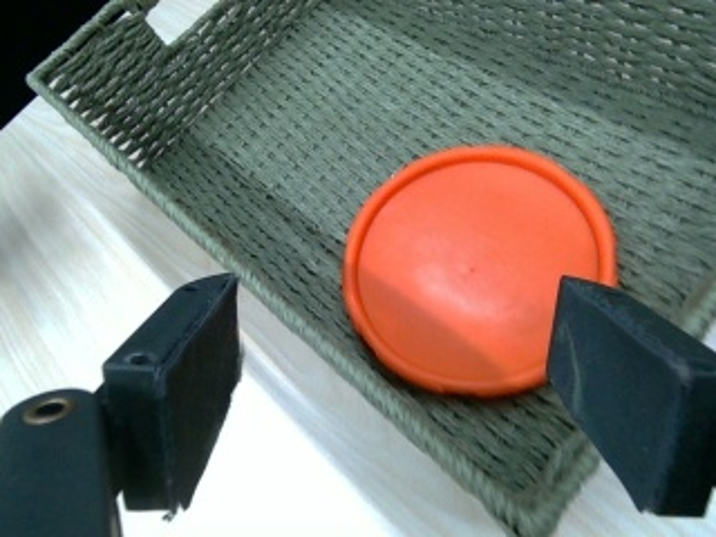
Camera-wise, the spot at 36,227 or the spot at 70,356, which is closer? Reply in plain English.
Of the spot at 36,227 and the spot at 70,356, nearest the camera position is the spot at 70,356.

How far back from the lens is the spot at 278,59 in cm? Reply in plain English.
Seen from the camera, the spot at 278,59 lies at a depth of 42.2 cm.

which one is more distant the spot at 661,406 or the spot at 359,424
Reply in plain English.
Comparing the spot at 359,424 and the spot at 661,406, the more distant object is the spot at 359,424.

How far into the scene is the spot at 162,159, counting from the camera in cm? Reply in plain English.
In camera coordinates, the spot at 162,159 has a depth of 40.9 cm.

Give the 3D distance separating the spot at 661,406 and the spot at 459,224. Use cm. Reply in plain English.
The straight-line distance between the spot at 661,406 and the spot at 459,224 is 22.1 cm.

